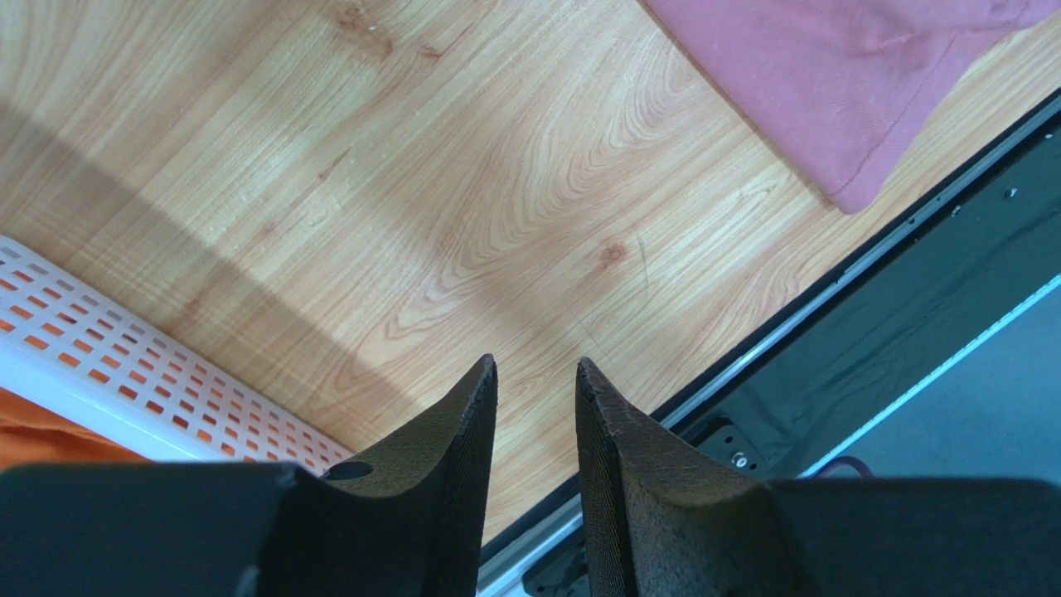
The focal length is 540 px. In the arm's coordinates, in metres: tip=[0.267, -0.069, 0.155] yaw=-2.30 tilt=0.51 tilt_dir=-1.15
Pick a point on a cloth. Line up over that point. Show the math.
Cloth: pixel (838, 69)
Where the gripper would land: (474, 226)
Error right in the picture ≈ 0.203 m
Error up in the picture ≈ 0.078 m
Picture right, in the arm's axes = (cos(yaw), sin(yaw)) = (cos(-2.30), sin(-2.30)) = (-0.666, -0.746)
Picture up, in the arm's axes = (-sin(yaw), cos(yaw)) = (0.746, -0.666)
Move = error right * picture right + error up * picture up = 0.203 * (-0.666, -0.746) + 0.078 * (0.746, -0.666) = (-0.077, -0.203) m
Goal = tip + move = (0.267, -0.069) + (-0.077, -0.203) = (0.190, -0.272) m
Distance to move = sqrt((-0.077)^2 + (-0.203)^2) = 0.217 m
Lined up to begin with (within 0.02 m)? 0.217 >= 0.02, so no
